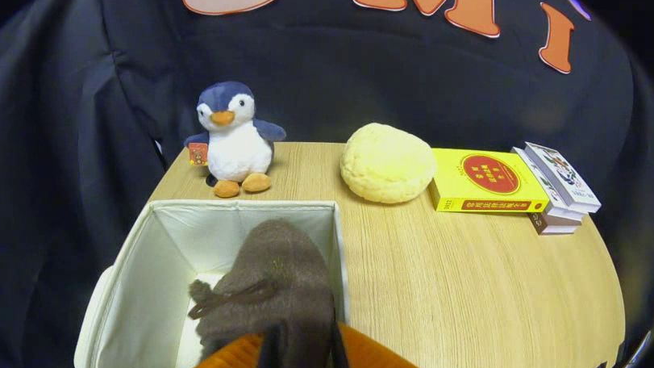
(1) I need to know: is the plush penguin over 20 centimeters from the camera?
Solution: yes
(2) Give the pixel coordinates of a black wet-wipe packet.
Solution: I don't see a black wet-wipe packet.
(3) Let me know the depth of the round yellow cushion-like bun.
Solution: 40.4 centimeters
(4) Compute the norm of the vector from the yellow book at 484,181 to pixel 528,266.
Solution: 21.0 centimeters
